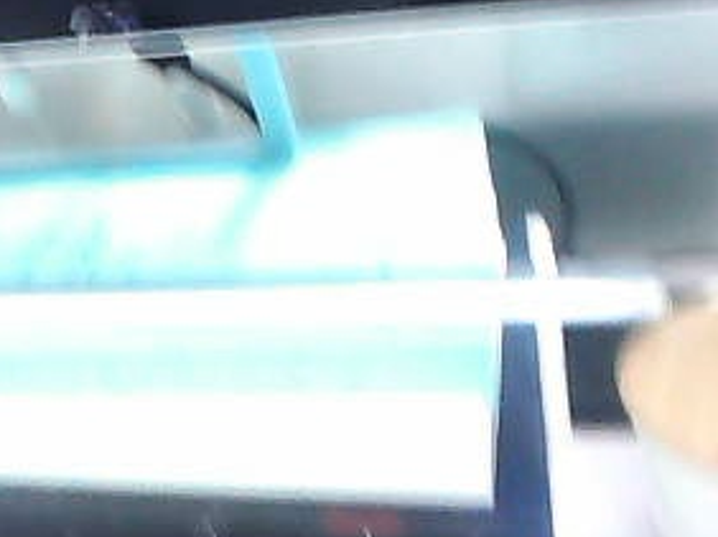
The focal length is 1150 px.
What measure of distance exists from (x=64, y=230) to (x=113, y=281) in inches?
2.26

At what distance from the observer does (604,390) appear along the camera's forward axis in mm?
500

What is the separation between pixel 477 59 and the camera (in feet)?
1.836

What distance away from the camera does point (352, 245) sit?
1.371ft

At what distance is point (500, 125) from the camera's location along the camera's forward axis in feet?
1.882

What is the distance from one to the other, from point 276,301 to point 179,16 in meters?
0.102

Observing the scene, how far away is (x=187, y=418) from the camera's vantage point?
0.380m

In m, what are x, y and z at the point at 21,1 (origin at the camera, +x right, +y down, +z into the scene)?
(-0.116, -0.092, 0.384)

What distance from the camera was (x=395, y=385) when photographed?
373mm

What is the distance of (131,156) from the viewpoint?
1.656 feet

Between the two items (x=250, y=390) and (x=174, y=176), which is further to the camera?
(x=174, y=176)

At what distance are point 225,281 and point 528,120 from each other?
8.98 inches

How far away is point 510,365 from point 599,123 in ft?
0.598

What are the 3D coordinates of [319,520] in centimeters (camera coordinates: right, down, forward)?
(-1.3, 7.7, 36.8)

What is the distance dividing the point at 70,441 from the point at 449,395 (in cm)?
12.5

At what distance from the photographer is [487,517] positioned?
0.366 meters

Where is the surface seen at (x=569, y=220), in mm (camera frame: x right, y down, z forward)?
(103, -25, 590)

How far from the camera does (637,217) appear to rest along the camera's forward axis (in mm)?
589

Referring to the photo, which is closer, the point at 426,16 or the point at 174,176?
the point at 426,16

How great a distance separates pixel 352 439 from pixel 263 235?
0.094m
